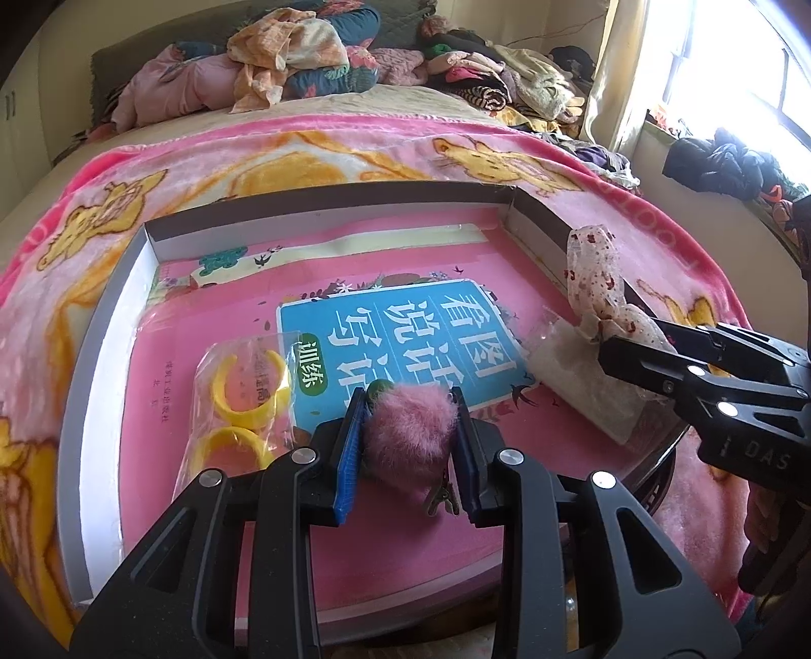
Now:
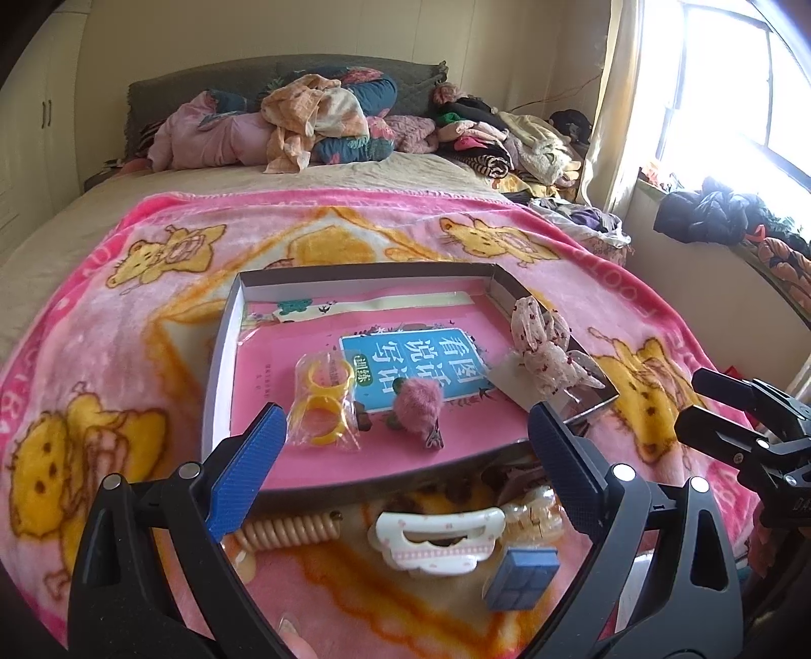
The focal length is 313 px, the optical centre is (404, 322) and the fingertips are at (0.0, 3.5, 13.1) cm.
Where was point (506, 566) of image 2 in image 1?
out of view
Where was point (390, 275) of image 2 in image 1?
[364, 201]
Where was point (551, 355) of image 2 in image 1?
[637, 319]
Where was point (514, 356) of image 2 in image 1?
[563, 326]
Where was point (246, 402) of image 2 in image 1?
[137, 432]
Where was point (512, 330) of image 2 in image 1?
[571, 273]
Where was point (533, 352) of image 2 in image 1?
[611, 313]
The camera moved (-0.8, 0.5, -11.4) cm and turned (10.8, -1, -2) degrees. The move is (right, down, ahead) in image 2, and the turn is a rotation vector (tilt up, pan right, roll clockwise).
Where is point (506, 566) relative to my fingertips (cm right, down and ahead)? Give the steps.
In image 1: out of view, so can't triangulate
Estimated depth: about 11.8 cm
Right of the camera: about 5.2 cm
Down from the camera: about 12.5 cm
From the fingertips = (right, down, depth) - fingertips = (5.2, 12.5, 11.8) - (0.0, 3.5, 13.1) = (5.2, 9.0, -1.3) cm
Between the fingers? no
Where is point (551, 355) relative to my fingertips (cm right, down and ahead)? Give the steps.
In image 1: (637, 319)
Lens distortion: too large to triangulate
Estimated depth: about 21.6 cm
Right of the camera: about 11.1 cm
Down from the camera: about 2.5 cm
From the fingertips = (right, down, depth) - fingertips = (11.1, 2.5, 21.6) - (0.0, 3.5, 13.1) = (11.1, -1.0, 8.5) cm
Between the fingers? no
